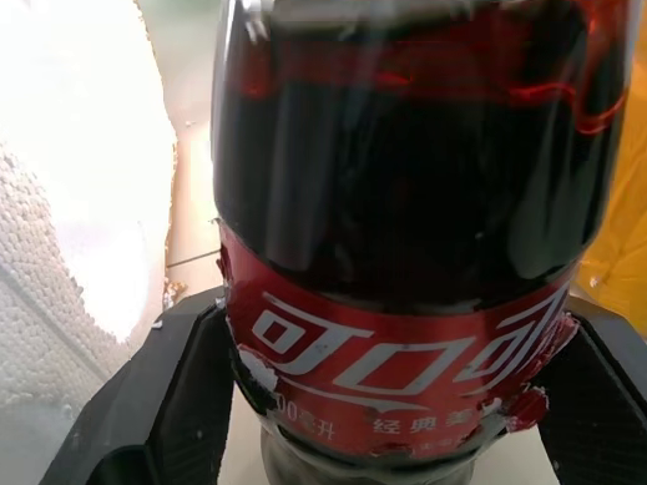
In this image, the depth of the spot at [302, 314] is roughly 60mm.
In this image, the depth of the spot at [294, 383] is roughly 66mm.
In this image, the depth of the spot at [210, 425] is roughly 75mm.
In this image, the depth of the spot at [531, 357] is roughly 66mm.
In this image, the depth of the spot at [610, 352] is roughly 67mm.
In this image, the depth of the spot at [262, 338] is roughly 66mm.
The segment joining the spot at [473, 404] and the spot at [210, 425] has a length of 39mm.
